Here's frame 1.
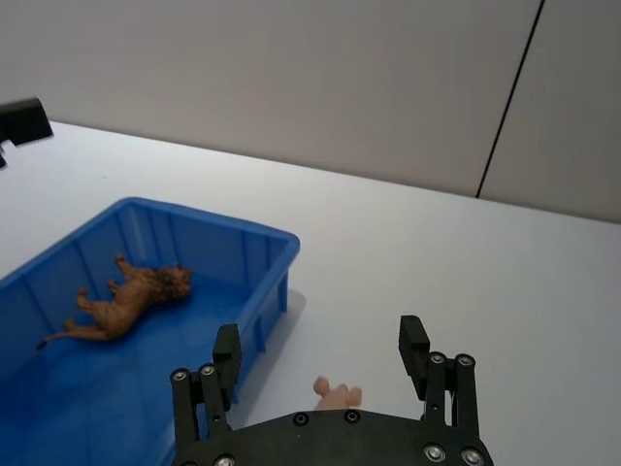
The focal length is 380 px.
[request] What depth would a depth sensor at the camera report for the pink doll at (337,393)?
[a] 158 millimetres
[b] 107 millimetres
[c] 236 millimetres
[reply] [c] 236 millimetres
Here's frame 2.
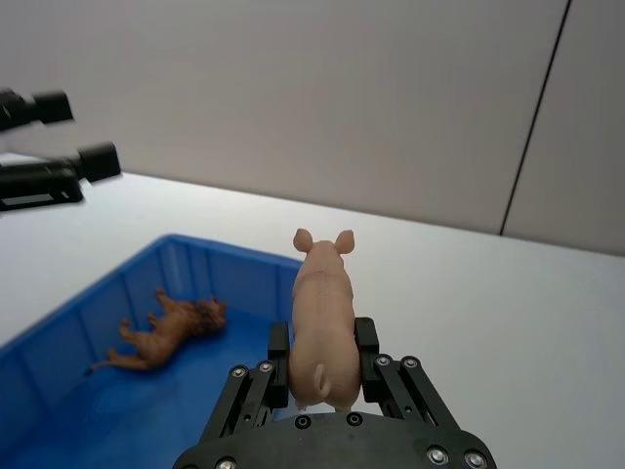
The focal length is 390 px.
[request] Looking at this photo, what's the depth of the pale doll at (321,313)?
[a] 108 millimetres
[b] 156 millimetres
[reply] [b] 156 millimetres
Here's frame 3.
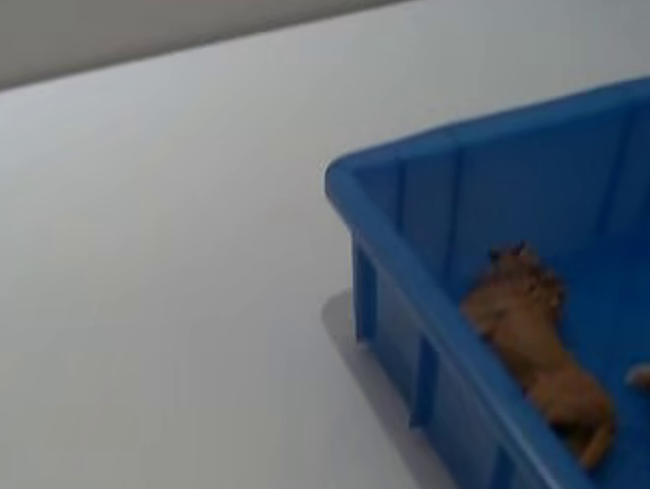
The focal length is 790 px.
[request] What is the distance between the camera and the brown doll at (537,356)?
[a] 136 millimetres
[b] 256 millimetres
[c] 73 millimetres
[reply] [b] 256 millimetres
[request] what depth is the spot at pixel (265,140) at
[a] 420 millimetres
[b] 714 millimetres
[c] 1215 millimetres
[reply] [a] 420 millimetres
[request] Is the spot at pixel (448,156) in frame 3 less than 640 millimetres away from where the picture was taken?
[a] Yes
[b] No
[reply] [a] Yes
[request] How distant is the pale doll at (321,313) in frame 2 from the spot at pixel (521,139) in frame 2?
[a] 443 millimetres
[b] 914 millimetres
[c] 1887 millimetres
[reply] [a] 443 millimetres
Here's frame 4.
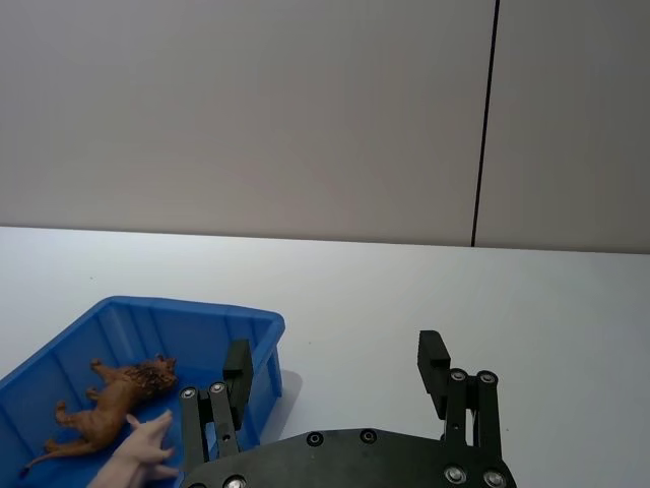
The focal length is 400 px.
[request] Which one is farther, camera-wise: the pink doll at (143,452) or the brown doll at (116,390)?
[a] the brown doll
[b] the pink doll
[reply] [a] the brown doll
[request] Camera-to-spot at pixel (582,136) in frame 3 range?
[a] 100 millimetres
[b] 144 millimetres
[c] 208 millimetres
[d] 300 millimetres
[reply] [d] 300 millimetres
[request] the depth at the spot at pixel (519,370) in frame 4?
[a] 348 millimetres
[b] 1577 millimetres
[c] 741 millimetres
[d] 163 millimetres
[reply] [a] 348 millimetres
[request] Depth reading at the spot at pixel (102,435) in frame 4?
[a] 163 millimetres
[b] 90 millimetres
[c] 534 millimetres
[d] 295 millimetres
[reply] [d] 295 millimetres
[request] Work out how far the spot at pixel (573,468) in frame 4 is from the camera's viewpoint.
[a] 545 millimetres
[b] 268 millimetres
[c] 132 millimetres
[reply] [b] 268 millimetres
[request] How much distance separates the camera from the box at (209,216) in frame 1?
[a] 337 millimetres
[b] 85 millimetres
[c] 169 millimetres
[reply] [a] 337 millimetres
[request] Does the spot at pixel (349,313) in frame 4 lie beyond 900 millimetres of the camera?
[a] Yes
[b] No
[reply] [b] No
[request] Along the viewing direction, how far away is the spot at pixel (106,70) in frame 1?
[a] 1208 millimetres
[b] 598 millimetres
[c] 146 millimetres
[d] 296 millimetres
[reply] [b] 598 millimetres
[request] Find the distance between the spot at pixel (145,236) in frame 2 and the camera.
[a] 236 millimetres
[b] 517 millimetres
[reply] [b] 517 millimetres
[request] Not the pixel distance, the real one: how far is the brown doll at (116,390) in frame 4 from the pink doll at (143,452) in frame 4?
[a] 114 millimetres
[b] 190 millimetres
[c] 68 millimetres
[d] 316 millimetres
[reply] [c] 68 millimetres
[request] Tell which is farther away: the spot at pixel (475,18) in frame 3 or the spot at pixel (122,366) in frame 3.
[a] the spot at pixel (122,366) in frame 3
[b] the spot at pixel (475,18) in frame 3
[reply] [b] the spot at pixel (475,18) in frame 3
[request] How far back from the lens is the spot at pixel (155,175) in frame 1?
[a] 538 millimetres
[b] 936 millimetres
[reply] [a] 538 millimetres
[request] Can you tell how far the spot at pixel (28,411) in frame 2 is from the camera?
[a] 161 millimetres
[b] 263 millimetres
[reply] [b] 263 millimetres
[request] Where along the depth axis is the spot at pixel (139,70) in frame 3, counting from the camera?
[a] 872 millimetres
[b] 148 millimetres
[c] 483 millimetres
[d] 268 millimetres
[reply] [c] 483 millimetres
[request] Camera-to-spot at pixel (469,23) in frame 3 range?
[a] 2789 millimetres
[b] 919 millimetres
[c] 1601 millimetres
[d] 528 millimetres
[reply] [d] 528 millimetres
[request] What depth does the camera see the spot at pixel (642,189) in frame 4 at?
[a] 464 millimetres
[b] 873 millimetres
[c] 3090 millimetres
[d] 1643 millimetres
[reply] [a] 464 millimetres
